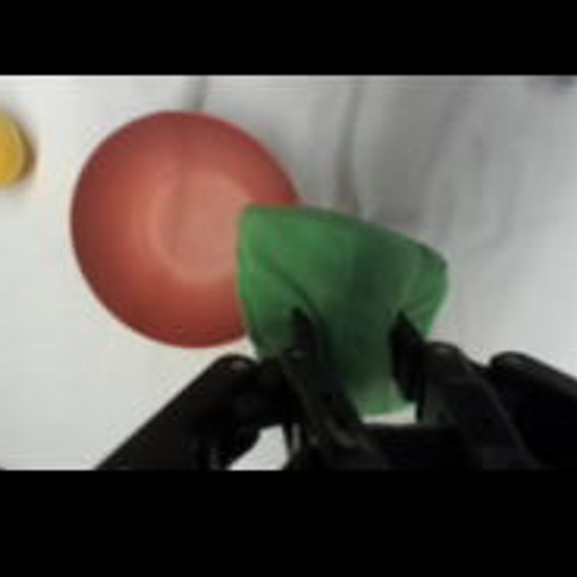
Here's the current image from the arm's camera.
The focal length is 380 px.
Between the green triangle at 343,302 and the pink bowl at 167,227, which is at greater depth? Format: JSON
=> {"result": "pink bowl"}
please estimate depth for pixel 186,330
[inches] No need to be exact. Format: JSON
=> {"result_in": 12}
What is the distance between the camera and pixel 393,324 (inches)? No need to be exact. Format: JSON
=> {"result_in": 6}
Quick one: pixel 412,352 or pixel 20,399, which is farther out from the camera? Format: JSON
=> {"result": "pixel 20,399"}
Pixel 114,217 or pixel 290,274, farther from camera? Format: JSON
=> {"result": "pixel 114,217"}
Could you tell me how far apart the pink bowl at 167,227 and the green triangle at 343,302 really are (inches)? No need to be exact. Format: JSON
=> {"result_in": 9}
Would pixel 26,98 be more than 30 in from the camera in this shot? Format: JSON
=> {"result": false}
